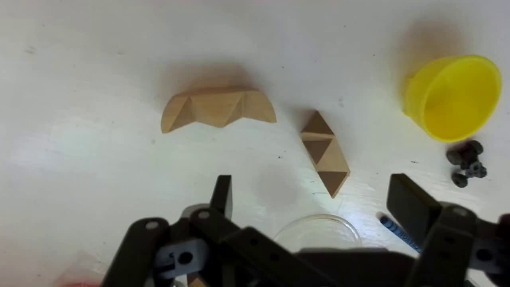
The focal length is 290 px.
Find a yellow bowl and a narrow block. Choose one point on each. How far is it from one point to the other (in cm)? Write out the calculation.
Yellow bowl: pixel (458, 97), depth ≈ 21.6 cm
Narrow block: pixel (326, 153), depth ≈ 20.1 cm
Difference across the image ≈ 10.9 cm
Depth difference = 21.6 - 20.1 = 1.5 cm
Distance = sqrt(difference across the image^2 + depth difference^2) = sqrt(10.9^2 + 1.5^2) = 11.0 cm
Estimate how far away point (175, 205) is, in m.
0.228
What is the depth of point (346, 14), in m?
0.191
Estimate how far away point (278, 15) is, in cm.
18.6
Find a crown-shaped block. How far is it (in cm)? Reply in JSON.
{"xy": [217, 107], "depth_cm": 18.0}
